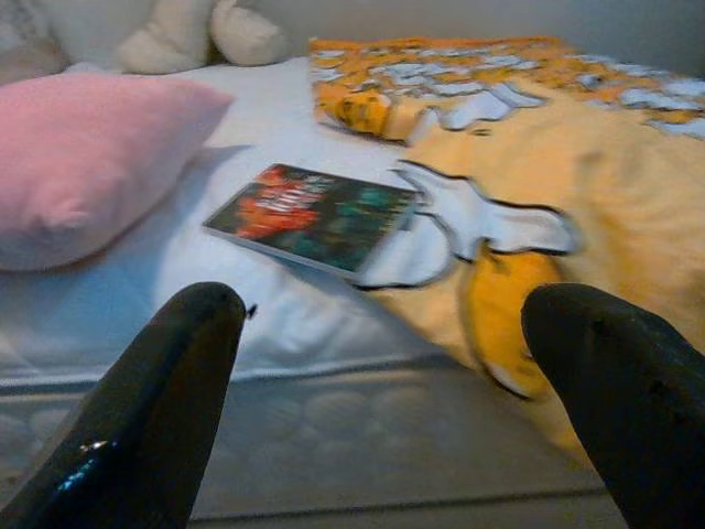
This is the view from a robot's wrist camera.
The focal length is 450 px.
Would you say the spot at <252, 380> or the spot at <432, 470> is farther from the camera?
the spot at <432, 470>

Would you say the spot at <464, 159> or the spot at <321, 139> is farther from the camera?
the spot at <321, 139>

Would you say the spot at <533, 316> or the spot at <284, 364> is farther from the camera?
the spot at <284, 364>

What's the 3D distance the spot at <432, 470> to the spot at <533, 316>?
~45.5 cm

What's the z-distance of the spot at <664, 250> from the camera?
~40.2 cm

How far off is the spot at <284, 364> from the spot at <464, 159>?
~31.3 cm

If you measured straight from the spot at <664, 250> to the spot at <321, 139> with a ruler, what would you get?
~49.3 cm

